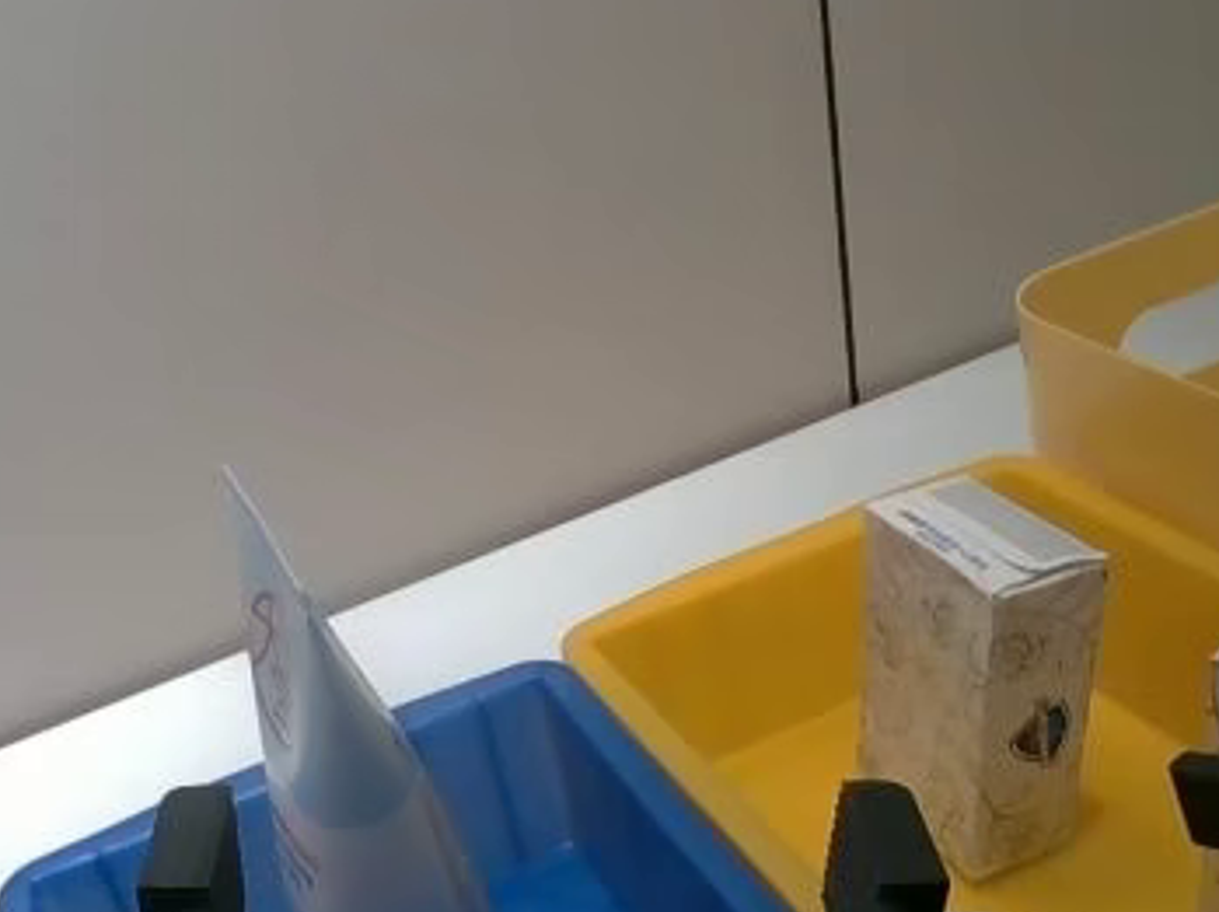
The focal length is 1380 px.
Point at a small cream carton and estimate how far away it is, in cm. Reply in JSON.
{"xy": [983, 634], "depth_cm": 34.0}
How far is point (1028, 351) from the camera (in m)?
0.439
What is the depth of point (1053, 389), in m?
0.434
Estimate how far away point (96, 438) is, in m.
0.501
